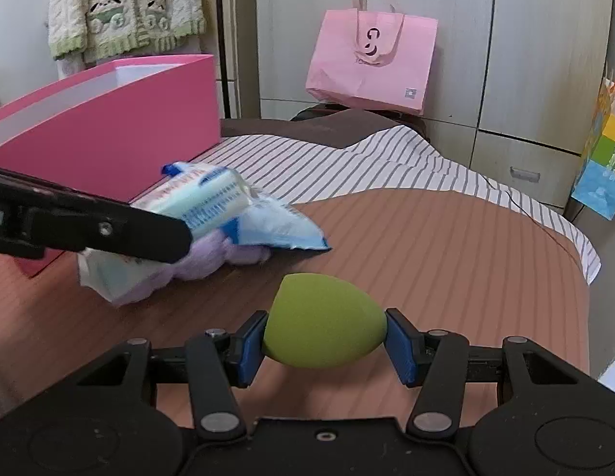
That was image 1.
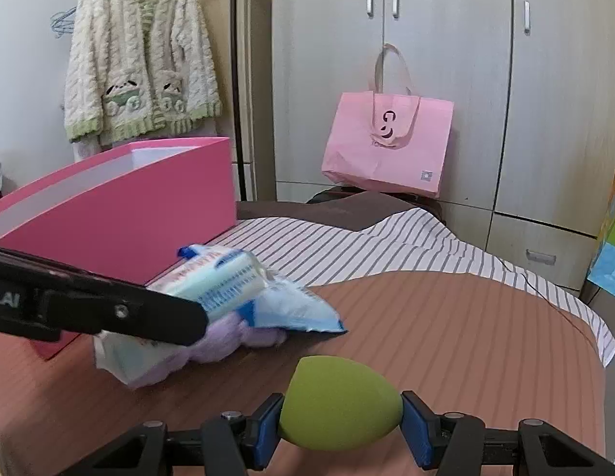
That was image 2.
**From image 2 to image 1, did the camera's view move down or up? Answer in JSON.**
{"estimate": "down"}

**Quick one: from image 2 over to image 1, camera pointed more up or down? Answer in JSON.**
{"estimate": "down"}

